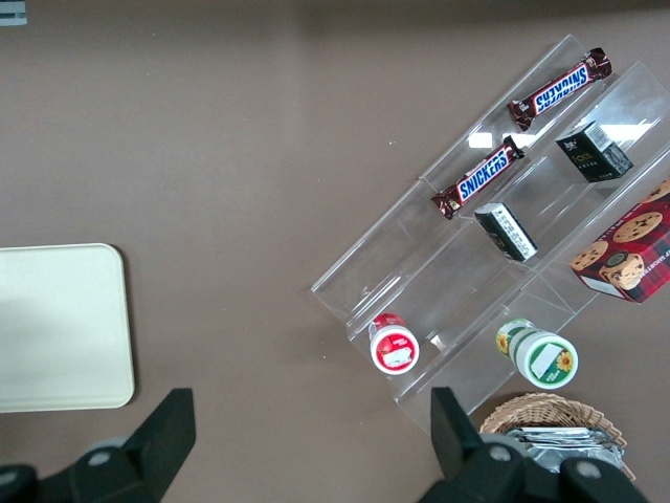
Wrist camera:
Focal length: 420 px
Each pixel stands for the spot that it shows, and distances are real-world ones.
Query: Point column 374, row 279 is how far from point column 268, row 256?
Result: Roughly 16.2 cm in a straight line.
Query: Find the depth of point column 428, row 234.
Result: About 61.6 cm from the camera.
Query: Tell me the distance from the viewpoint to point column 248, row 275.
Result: The depth is 62.4 cm.
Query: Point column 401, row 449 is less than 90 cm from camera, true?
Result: yes
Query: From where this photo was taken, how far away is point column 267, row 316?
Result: 63.0 cm or so.
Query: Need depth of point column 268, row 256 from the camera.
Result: 62.1 cm.
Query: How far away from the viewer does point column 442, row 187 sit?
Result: 60.6 cm from the camera.
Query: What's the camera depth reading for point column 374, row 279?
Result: The depth is 62.4 cm.
